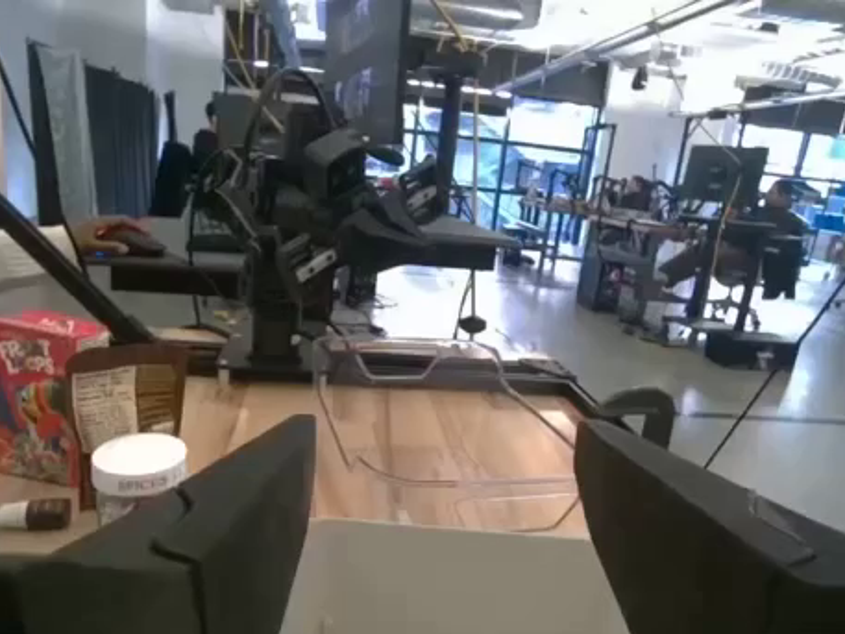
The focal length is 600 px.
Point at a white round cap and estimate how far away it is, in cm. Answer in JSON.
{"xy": [137, 463], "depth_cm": 29.0}
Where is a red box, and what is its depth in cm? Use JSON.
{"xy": [34, 341], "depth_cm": 42.8}
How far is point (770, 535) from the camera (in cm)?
6.3
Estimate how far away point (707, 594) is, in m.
0.068
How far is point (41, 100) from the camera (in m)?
4.722
